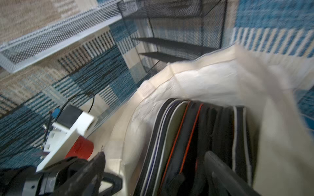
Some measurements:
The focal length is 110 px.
end effector to the bag at pixel x=178, y=136 axial: 11.6 centimeters
the bag at pixel x=178, y=136 left/right from fingers: Right: 4.8 centimeters
